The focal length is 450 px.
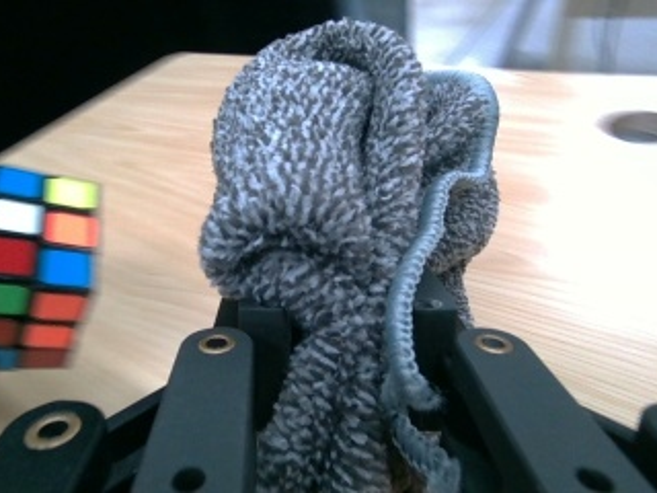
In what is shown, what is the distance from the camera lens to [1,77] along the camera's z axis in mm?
859

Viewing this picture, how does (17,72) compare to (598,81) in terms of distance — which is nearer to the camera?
(598,81)

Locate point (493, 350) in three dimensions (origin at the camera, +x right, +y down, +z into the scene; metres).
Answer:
(0.027, 0.017, 0.076)

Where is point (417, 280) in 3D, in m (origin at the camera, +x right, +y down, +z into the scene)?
(0.016, 0.006, 0.084)

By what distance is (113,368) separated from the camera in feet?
0.770

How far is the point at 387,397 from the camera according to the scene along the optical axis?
0.079 meters

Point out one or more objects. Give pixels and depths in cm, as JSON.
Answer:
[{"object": "grey cloth", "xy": [341, 235], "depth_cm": 7.9}]

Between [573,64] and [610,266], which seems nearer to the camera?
[610,266]

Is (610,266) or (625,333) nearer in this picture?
(625,333)

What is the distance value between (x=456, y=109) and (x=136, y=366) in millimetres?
210

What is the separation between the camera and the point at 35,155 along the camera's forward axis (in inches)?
17.57

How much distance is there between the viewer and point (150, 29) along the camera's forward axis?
122.4cm

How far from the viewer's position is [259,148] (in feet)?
0.274

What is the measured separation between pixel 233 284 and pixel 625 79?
0.429 m

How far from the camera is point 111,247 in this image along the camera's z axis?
0.313 meters

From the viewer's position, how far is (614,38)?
132.0cm

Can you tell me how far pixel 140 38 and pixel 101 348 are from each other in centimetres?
121.1

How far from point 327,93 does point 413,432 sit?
0.064 metres
